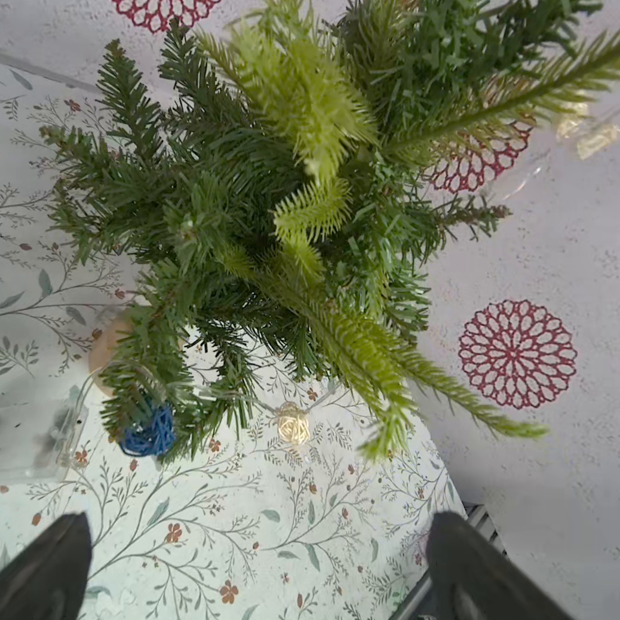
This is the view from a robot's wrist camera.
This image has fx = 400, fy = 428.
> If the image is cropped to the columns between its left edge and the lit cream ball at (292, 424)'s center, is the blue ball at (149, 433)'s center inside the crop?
Yes.
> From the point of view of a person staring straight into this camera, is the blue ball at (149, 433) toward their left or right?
Right.
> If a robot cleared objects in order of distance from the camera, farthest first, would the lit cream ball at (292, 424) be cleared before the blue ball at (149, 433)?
Yes.
